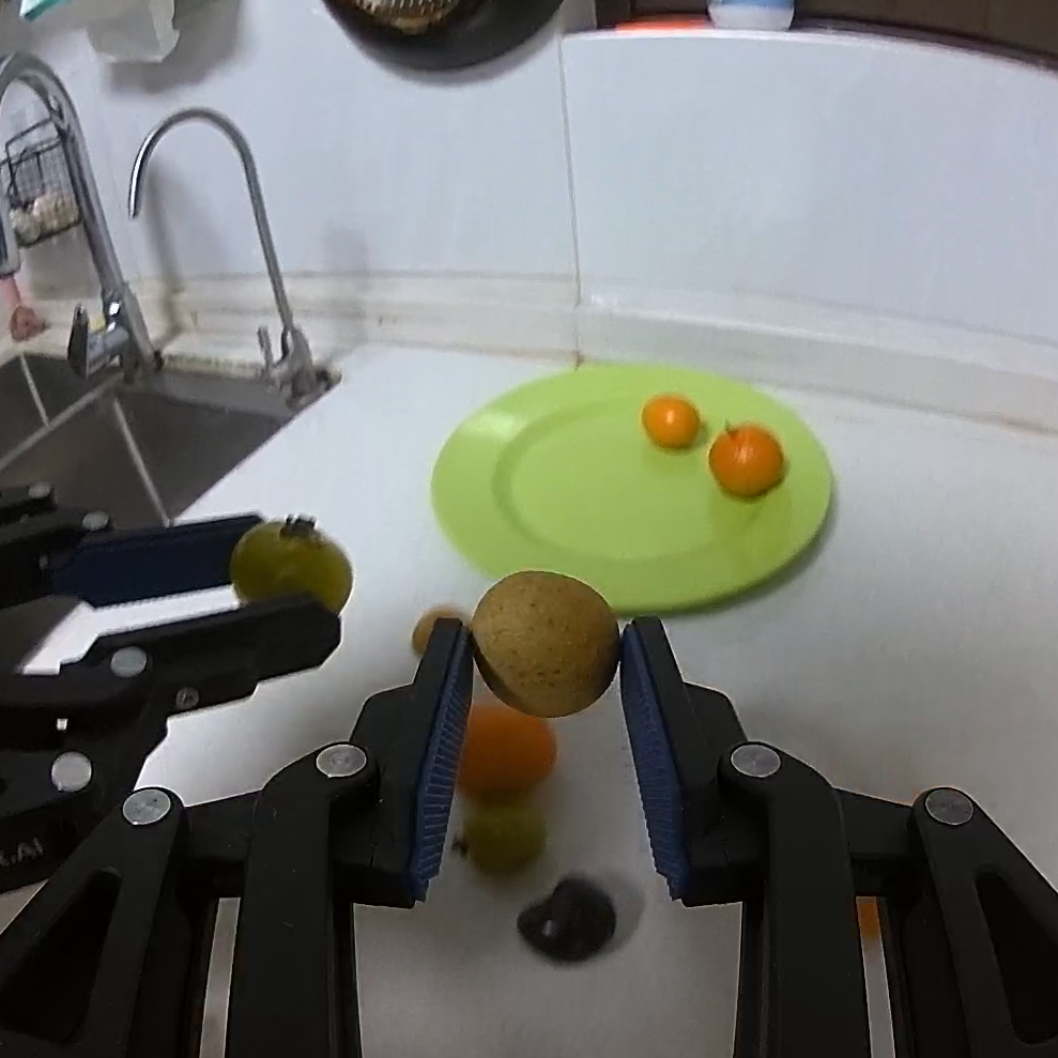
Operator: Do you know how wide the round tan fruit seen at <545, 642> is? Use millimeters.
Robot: about 28 millimeters
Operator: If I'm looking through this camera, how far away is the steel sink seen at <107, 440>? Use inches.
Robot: about 20.7 inches
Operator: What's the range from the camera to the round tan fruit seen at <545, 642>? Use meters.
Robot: about 0.110 meters
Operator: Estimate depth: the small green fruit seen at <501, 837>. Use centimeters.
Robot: about 19.0 centimeters
